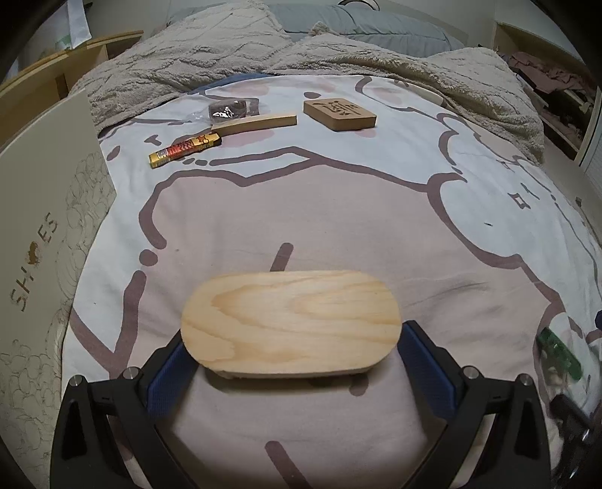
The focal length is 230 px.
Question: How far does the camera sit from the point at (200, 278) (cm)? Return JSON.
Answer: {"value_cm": 11.8}

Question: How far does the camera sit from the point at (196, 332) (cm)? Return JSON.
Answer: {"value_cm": 8.3}

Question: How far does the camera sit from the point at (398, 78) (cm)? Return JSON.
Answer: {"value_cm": 30.3}

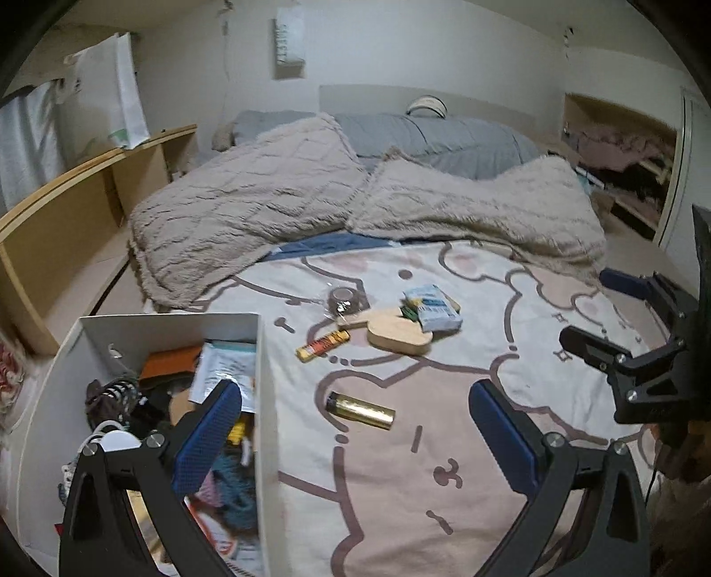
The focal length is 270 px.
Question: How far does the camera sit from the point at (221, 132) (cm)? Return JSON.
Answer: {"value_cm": 72.9}

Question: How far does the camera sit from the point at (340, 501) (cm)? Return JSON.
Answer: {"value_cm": 21.7}

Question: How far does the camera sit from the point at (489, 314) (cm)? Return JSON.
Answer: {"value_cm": 41.0}

